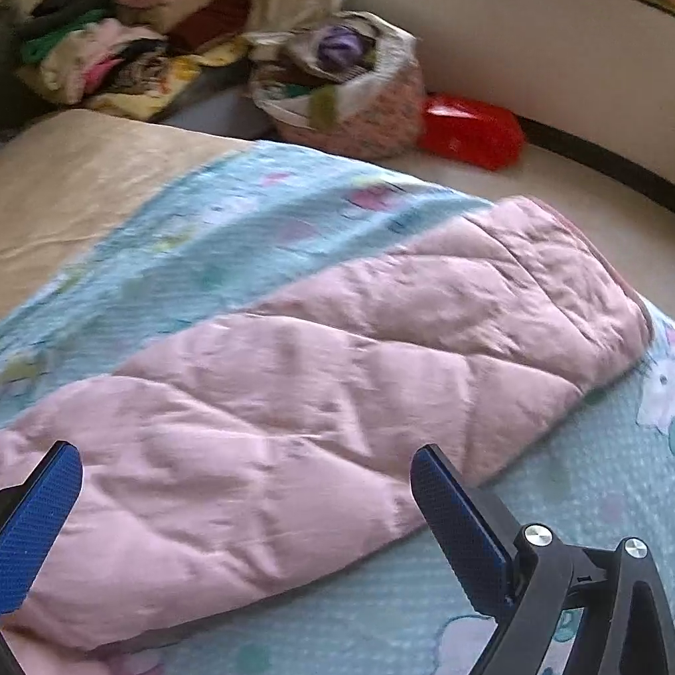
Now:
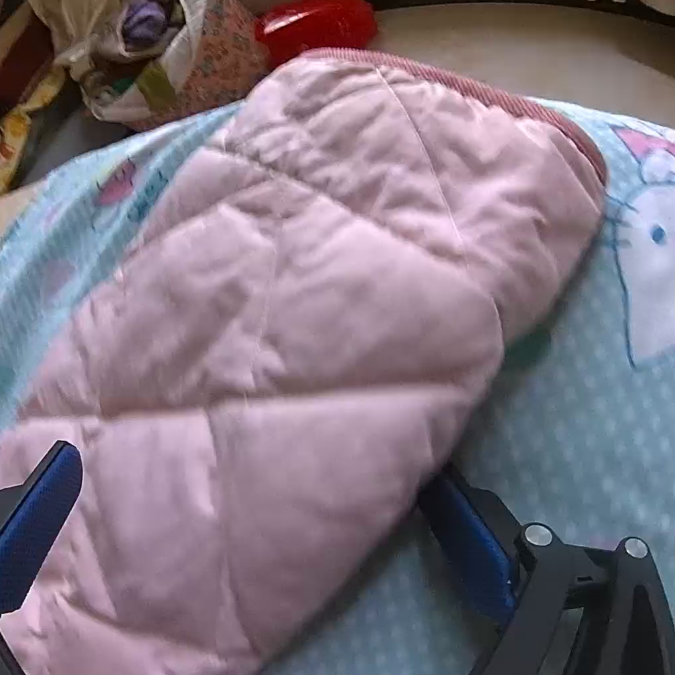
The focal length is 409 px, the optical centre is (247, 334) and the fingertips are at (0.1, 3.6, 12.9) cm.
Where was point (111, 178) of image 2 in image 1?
[367, 188]
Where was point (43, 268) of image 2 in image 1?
[285, 217]
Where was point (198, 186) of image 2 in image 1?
[470, 242]
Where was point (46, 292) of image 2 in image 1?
[284, 235]
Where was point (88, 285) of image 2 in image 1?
[342, 252]
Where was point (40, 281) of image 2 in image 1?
[278, 225]
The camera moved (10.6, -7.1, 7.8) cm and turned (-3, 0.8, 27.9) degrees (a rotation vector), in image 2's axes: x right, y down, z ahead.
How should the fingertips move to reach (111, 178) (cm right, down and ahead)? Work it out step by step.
In image 1: (367, 188)
Lens distortion: too large to triangulate
Estimated depth ~ 22.4 cm
Right of the camera ~ -8.2 cm
Down from the camera ~ -9.4 cm
Offset = (right, down, depth) - fingertips = (-8.2, -9.4, 22.4) - (0.1, 3.6, 12.9) = (-8.3, -13.0, 9.5) cm
Is that point where the fingertips would close? no
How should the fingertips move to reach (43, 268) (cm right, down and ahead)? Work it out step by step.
In image 1: (285, 217)
Lens distortion: too large to triangulate
Estimated depth ~ 23.6 cm
Right of the camera ~ -13.1 cm
Down from the camera ~ -4.2 cm
Offset = (right, down, depth) - fingertips = (-13.1, -4.2, 23.6) - (0.1, 3.6, 12.9) = (-13.2, -7.8, 10.7) cm
Is that point where the fingertips would close? no
